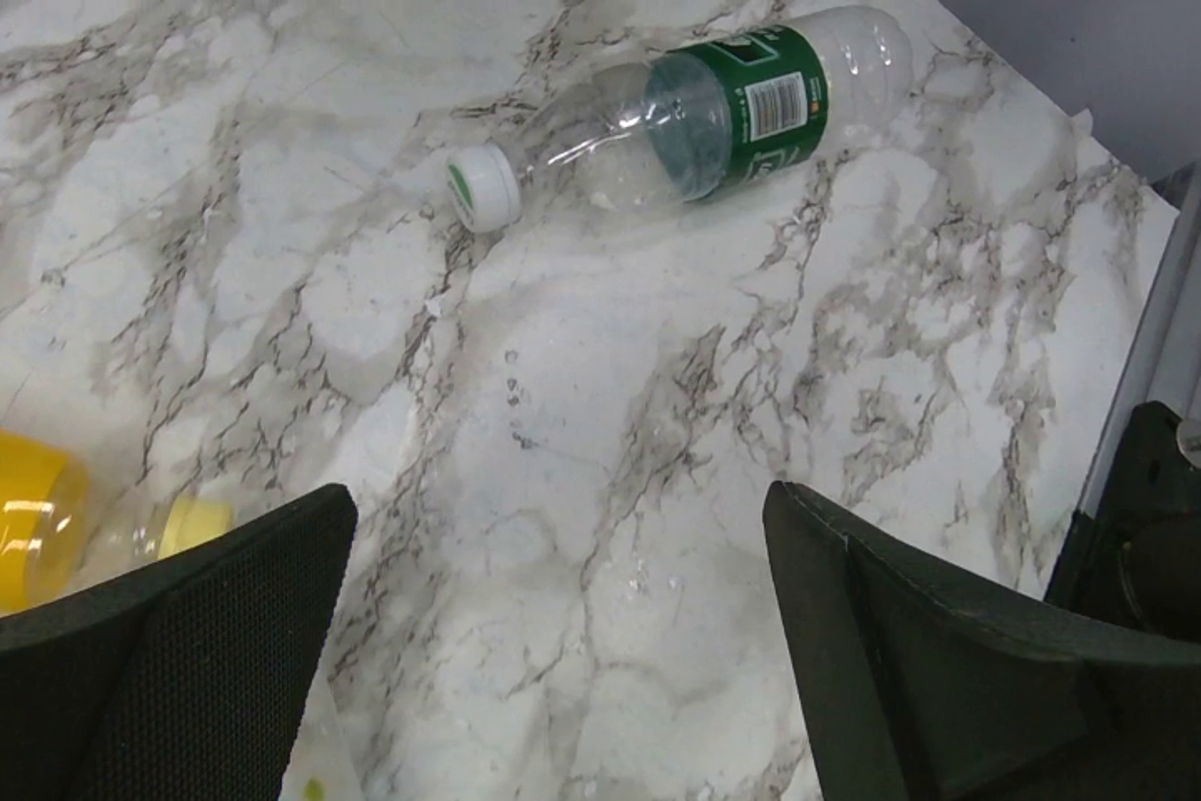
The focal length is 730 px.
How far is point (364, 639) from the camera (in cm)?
25.5
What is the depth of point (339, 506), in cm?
14.1
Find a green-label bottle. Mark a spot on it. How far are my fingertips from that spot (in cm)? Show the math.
Where the fingertips would meet: at (556, 500), depth ≈ 14.9 cm
Green-label bottle: at (711, 110), depth ≈ 29.3 cm
Forward = object depth − fingertip depth = 29.3 − 14.9 = 14.4 cm
Right of the fingertips ≈ 5.6 cm
Down from the fingertips ≈ -14.0 cm
Straight-line distance = √(forward² + right² + down²) = √(14.4² + 5.6² + (-14.0)²) = 20.8 cm
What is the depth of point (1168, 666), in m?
0.050
